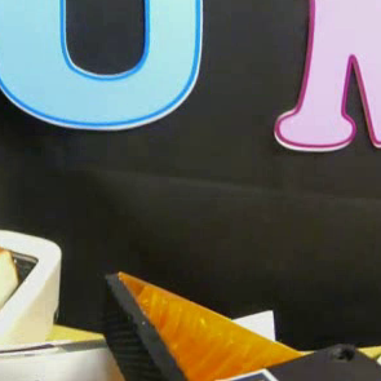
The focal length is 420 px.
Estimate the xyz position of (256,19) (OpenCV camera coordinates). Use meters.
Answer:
(0.093, -0.215, 0.454)

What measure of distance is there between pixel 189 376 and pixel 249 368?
0.057ft

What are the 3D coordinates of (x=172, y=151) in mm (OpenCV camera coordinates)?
(-23, -54, 518)

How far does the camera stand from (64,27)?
43.9 centimetres

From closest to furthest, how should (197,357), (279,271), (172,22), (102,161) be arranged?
(197,357), (172,22), (102,161), (279,271)

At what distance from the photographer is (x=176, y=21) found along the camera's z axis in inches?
17.63

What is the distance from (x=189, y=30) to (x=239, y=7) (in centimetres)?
7.1

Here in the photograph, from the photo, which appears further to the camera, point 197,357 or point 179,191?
point 179,191

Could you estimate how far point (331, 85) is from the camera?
19.32 inches

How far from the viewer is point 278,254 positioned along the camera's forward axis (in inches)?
23.16

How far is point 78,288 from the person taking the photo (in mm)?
606

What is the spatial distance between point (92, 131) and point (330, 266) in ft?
1.358

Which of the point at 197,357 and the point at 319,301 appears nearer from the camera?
the point at 197,357

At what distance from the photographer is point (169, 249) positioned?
578 millimetres

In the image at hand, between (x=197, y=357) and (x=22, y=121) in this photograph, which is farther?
(x=22, y=121)

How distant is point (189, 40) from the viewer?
0.459 m

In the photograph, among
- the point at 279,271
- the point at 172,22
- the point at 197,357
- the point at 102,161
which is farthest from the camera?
the point at 279,271

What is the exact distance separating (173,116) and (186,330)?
40.0cm

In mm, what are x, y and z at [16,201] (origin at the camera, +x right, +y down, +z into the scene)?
(-240, 22, 539)

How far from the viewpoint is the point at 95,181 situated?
530 mm

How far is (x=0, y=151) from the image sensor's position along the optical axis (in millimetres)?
505

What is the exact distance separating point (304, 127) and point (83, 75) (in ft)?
0.943

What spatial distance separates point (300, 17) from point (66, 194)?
395 millimetres
